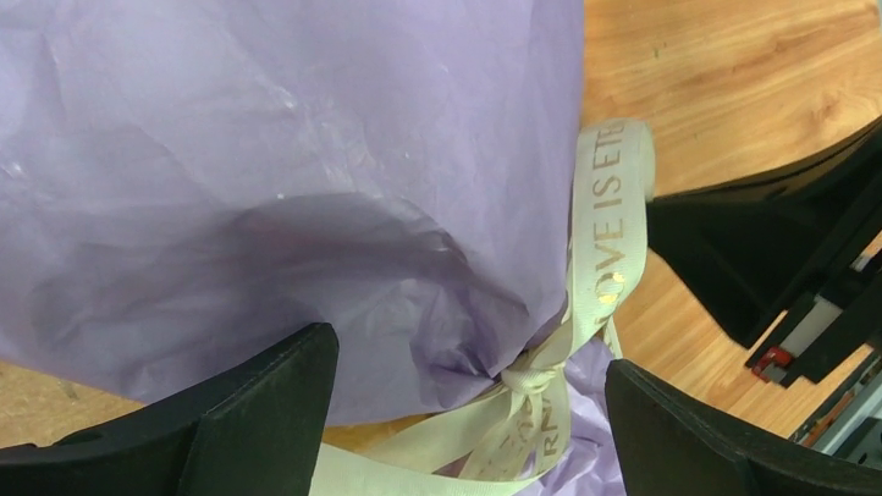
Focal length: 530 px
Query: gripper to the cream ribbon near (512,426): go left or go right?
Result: right
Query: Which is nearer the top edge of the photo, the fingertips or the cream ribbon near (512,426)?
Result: the fingertips
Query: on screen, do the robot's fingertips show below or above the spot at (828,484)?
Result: above
